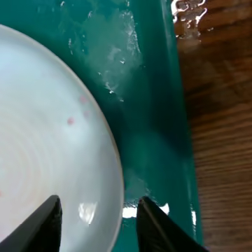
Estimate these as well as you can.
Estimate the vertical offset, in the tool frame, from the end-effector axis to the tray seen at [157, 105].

1.1 inches up.

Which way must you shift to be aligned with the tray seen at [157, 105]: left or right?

Right.

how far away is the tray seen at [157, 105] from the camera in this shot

5.0 inches.

